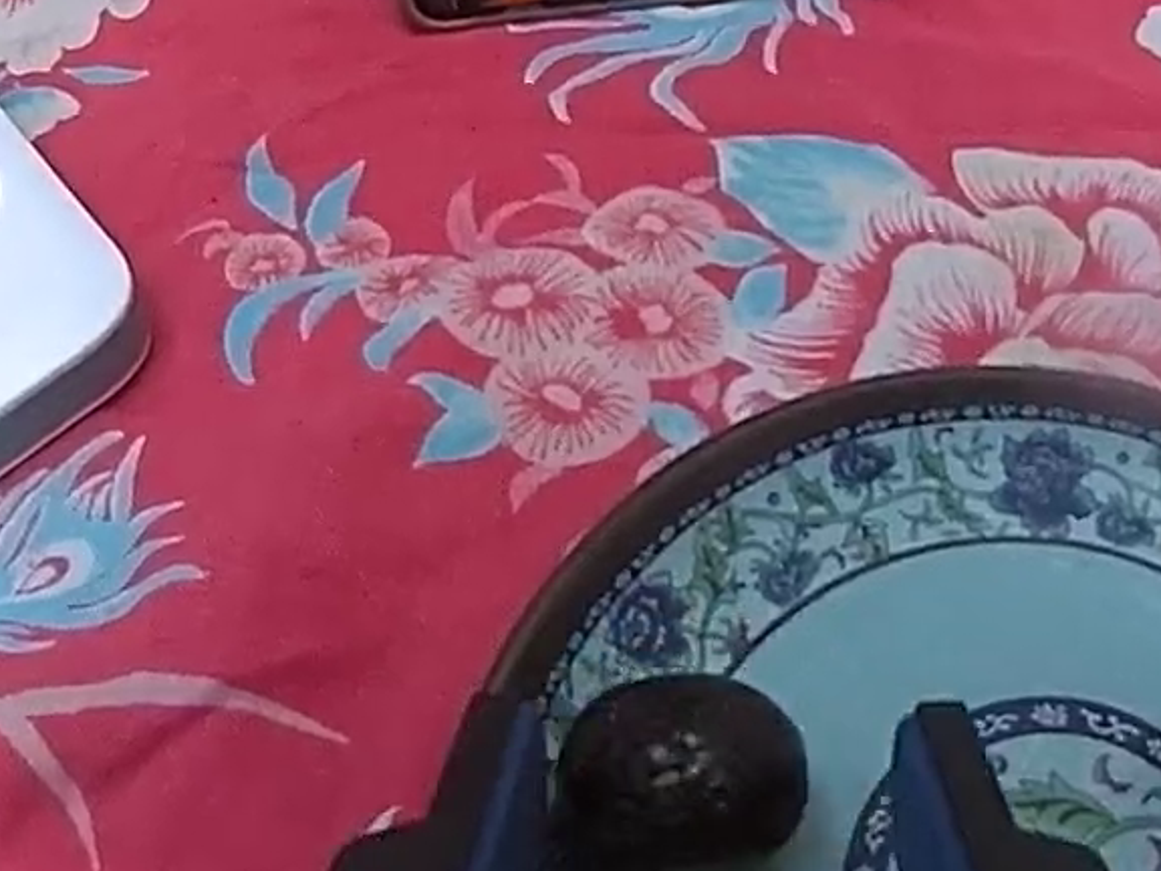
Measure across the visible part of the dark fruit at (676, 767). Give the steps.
Physical size ≈ 2.1 cm
Opposite edges: (656, 677), (698, 864)
Apparent size = √((698 - 656)² + (864 - 677)²) = 192 px
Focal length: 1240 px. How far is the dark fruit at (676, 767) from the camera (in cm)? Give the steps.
Distance = focal length × physical size / apparent size = 1240 × 2.1 / 192 = 13.6 cm
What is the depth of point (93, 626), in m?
0.152
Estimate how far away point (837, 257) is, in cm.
20.3
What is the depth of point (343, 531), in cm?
16.4
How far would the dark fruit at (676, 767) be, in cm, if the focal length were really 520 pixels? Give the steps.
Distance = focal length × physical size / apparent size = 520 × 2.1 / 192 = 5.7 cm
